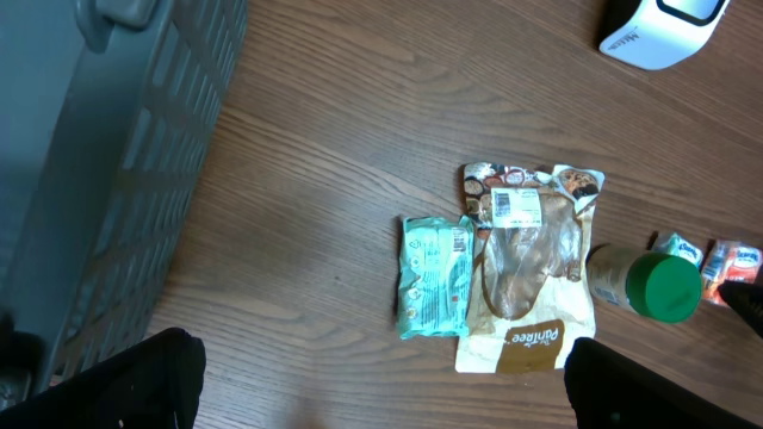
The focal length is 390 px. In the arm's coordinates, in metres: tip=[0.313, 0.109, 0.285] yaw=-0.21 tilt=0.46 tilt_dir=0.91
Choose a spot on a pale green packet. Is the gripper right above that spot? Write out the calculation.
Pale green packet: at (438, 238)
Spot straight below the gripper: (318, 237)
Error right in the image ~ 0.115 m
Error up in the image ~ 0.000 m
Image right, in the arm's axes = (cos(yaw), sin(yaw)) = (cos(-0.21), sin(-0.21)) = (0.978, -0.208)
Image up, in the arm's axes = (-sin(yaw), cos(yaw)) = (0.208, 0.978)
Move = error right * image right + error up * image up = 0.115 * (0.978, -0.208) + 0.000 * (0.208, 0.978) = (0.112, -0.024) m
Target = tip + move = (0.313, 0.109) + (0.112, -0.024) = (0.425, 0.085) m
Length of the move = sqrt(0.112**2 + (-0.024)**2) = 0.115 m
Lined up (within 0.02 m)? 0.115 >= 0.02, so no
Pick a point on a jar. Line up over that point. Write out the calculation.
Jar: at (647, 281)
Spot straight below the gripper: (318, 237)
Error right in the image ~ 0.303 m
Error up in the image ~ -0.038 m
Image right, in the arm's axes = (cos(yaw), sin(yaw)) = (cos(-0.21), sin(-0.21)) = (0.978, -0.208)
Image up, in the arm's axes = (-sin(yaw), cos(yaw)) = (0.208, 0.978)
Move = error right * image right + error up * image up = 0.303 * (0.978, -0.208) + (-0.038) * (0.208, 0.978) = (0.288, -0.100) m
Target = tip + move = (0.313, 0.109) + (0.288, -0.100) = (0.601, 0.009) m
Length of the move = sqrt(0.288**2 + (-0.100)**2) = 0.305 m
Lined up to begin with (within 0.02 m)? 0.305 >= 0.02, so no
